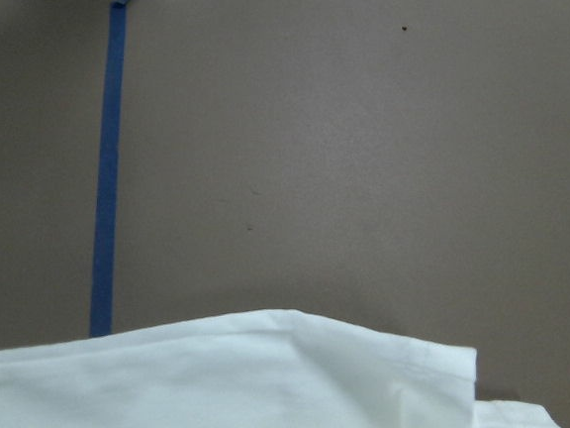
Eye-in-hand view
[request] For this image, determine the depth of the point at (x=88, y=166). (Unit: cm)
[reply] The camera is 25.1 centimetres from the point at (x=88, y=166).
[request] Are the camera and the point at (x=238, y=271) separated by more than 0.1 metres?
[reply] Yes.
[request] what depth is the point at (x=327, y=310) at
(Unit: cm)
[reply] It's about 22.9 centimetres away.
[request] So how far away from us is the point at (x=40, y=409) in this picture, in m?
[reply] The point at (x=40, y=409) sits about 0.200 metres away.
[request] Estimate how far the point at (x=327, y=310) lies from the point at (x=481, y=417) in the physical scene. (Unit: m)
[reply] About 0.083 metres apart.
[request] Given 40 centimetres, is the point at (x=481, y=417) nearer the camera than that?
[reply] Yes.
